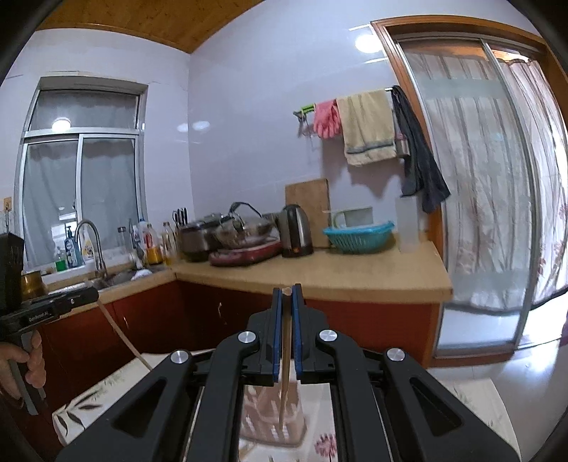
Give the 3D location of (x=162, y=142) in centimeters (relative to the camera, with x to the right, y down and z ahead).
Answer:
(-101.0, -78.9, 143.4)

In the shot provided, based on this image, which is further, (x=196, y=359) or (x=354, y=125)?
(x=354, y=125)

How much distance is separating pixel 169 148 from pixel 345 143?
1.40 m

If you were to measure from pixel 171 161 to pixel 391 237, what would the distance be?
65.88 inches

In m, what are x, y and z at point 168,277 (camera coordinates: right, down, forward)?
(-0.576, 0.182, 0.948)

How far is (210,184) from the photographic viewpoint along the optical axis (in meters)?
1.55

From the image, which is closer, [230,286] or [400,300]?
[400,300]

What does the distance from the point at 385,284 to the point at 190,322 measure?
968 mm

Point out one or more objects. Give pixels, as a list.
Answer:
- sliding glass door (479, 199)
- sink (117, 277)
- upright chopstick (286, 355)

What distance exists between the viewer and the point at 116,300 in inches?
27.41

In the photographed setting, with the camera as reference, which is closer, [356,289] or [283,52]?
[356,289]

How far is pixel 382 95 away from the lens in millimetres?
771

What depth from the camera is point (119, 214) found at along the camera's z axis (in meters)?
1.31

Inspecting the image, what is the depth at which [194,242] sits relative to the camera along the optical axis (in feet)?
3.65

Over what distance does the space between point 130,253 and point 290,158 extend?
1.19 m

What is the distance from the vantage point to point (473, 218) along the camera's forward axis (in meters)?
0.88

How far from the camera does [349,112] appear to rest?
0.86 m

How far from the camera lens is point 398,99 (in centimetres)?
73.7
